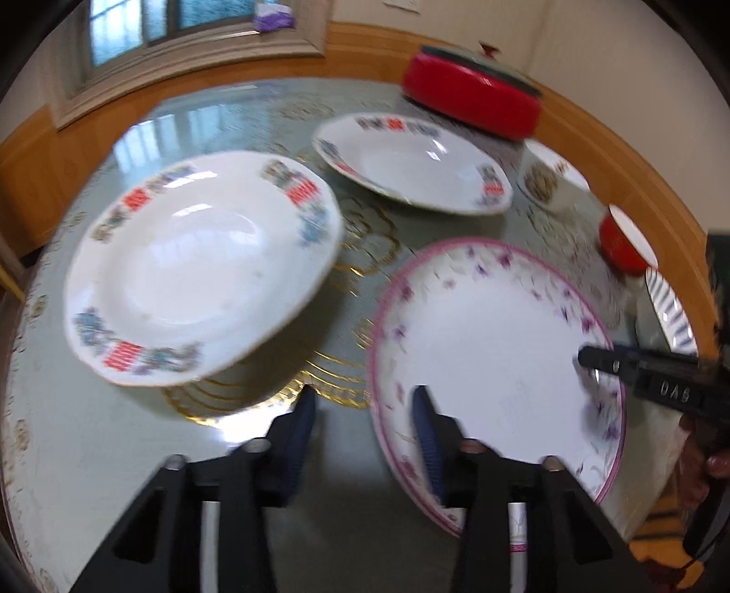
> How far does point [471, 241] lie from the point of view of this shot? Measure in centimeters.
18.3 cm
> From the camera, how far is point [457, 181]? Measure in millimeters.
260 mm
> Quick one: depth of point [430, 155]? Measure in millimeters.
282 mm
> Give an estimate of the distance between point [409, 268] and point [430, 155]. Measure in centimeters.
20.7 cm
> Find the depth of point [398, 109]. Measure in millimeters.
406 mm
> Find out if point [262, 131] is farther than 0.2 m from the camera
yes
